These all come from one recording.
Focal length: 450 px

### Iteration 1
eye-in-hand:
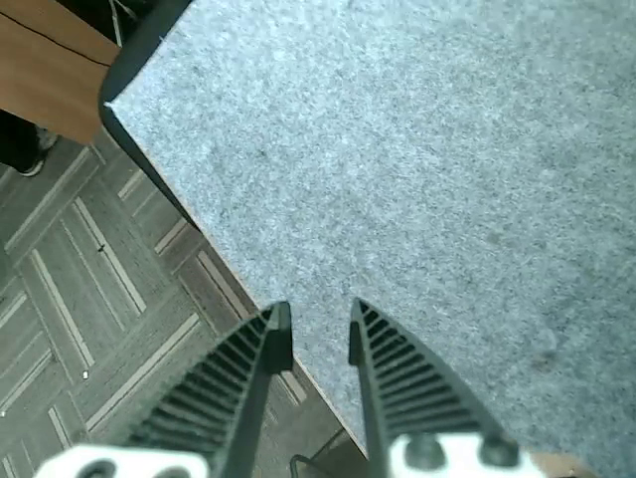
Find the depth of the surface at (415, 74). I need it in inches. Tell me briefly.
Roughly 12.2 inches.
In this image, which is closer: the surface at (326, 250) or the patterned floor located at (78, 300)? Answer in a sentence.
That's the surface at (326, 250).
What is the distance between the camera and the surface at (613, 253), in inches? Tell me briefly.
9.8 inches or so.

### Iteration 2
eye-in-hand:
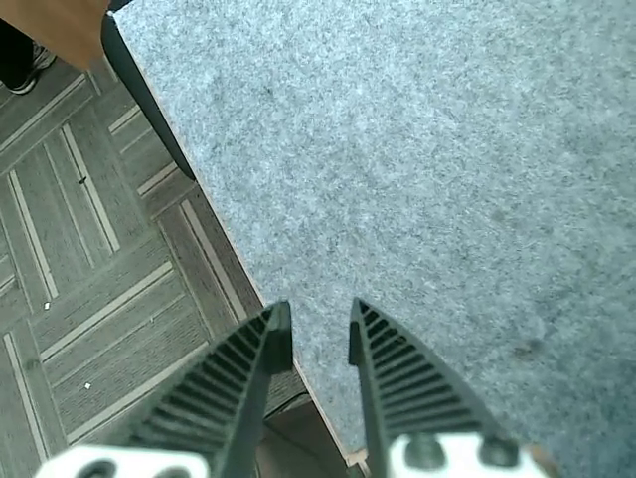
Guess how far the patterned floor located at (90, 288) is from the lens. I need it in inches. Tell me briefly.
Roughly 47.1 inches.
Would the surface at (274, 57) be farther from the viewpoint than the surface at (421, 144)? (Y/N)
Y
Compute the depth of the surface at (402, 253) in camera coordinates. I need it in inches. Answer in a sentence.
Its depth is about 10.7 inches.
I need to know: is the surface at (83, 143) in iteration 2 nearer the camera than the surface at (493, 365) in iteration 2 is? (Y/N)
N
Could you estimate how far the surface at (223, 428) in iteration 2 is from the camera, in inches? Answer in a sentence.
Its depth is about 3.3 inches.
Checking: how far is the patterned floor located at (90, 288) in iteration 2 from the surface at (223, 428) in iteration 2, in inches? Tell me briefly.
roughly 49.6 inches
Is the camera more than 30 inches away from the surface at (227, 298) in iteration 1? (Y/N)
Y
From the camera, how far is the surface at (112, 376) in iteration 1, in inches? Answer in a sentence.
Its depth is about 48.2 inches.
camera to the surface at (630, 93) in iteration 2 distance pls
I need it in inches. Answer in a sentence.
I'd estimate 9.6 inches.
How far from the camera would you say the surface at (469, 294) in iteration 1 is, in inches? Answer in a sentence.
The surface at (469, 294) in iteration 1 sits about 10.8 inches away.
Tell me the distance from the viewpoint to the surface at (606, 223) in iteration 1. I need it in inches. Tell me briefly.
Roughly 9.9 inches.
